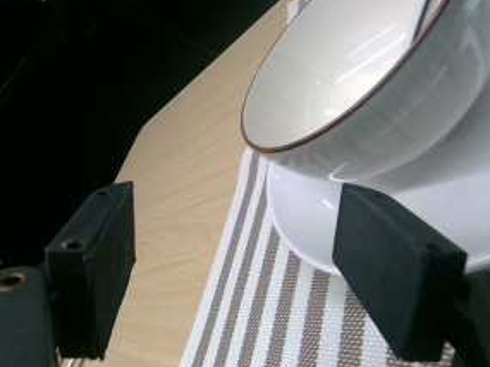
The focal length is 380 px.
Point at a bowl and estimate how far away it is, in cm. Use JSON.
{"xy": [413, 50], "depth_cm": 11.8}
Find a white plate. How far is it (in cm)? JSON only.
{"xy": [482, 186], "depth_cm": 14.5}
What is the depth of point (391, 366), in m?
0.144
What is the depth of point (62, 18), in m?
1.452
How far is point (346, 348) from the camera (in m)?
0.163
